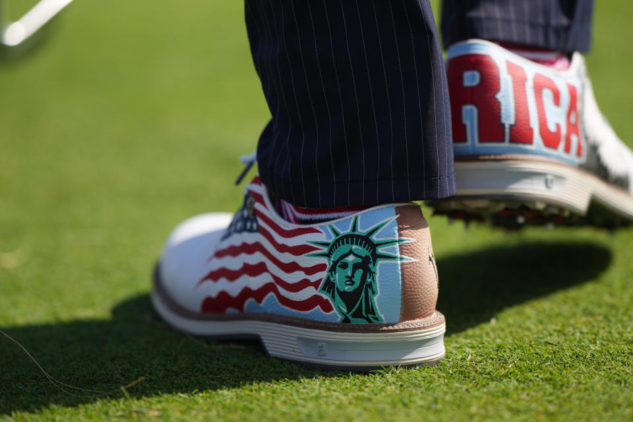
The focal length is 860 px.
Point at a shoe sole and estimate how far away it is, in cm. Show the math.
Position in the image: (319, 339)
Edges: (155, 309), (444, 353)
Size in pixels = √((444 − 155)² + (353 − 309)²) = 292 px
Real size ≈ 20.5 cm
Distance = focal length × real size / size in pixels = 860 × 20.5 / 292 = 60.4 cm
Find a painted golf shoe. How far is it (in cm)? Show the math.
Position in the image: (308, 284)
Edges: (157, 266), (436, 298)
Size in pixels = √((436 − 157)² + (298 − 266)²) = 281 px
Real size ≈ 20.0 cm
Distance = focal length × real size / size in pixels = 860 × 20.0 / 281 = 61.2 cm
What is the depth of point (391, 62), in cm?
59.0
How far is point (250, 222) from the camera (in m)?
0.674
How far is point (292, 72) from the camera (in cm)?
60.8
